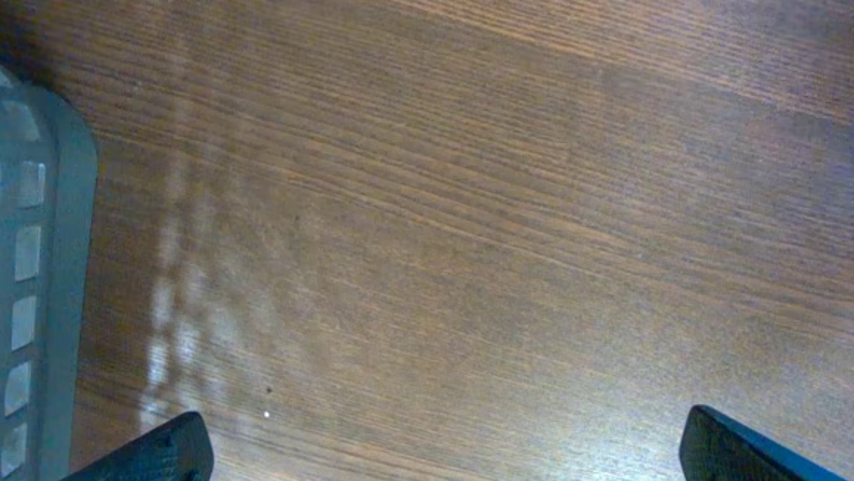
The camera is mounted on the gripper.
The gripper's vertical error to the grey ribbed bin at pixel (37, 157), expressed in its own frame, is 20 millimeters up.
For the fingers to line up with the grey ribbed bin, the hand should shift 196 millimeters left.
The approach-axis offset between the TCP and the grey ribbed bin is 154 millimeters.
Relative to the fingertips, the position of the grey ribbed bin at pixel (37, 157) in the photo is higher.
